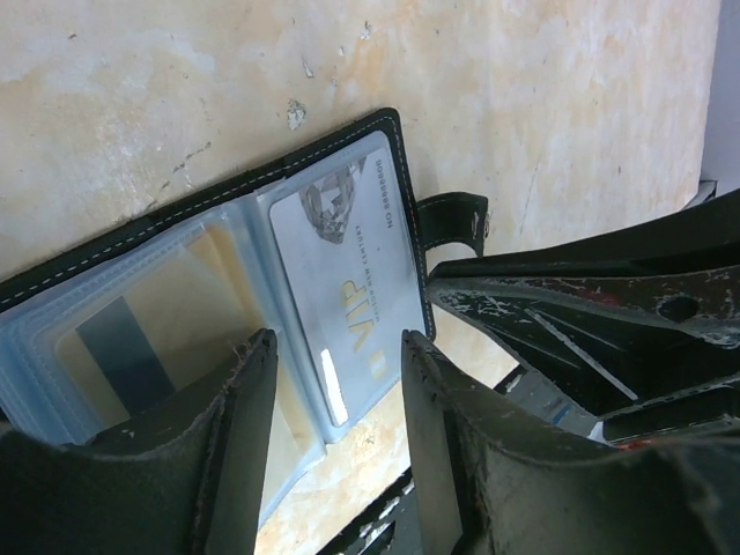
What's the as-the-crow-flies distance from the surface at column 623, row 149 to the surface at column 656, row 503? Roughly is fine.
16in
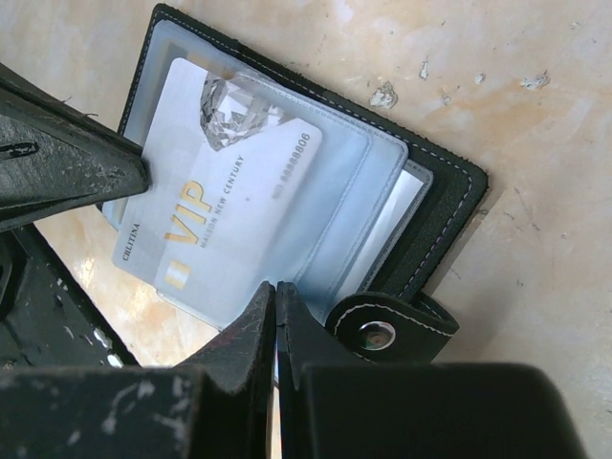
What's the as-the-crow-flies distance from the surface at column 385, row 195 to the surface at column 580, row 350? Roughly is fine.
3in
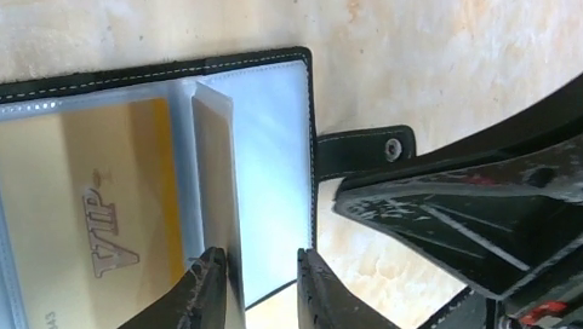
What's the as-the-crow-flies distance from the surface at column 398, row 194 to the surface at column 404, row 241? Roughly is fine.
1in
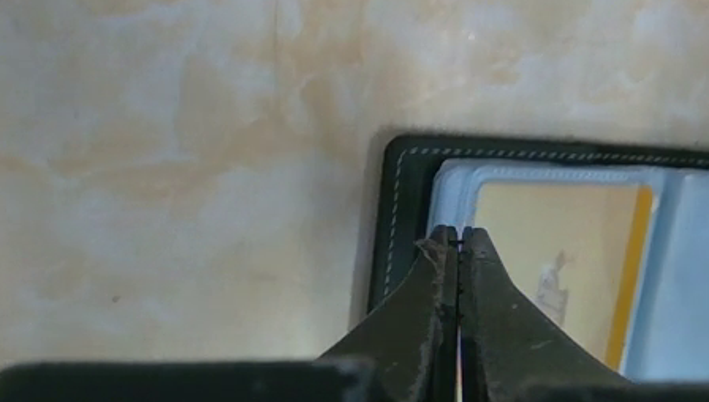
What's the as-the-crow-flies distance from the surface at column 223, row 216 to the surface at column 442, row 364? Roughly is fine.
3in
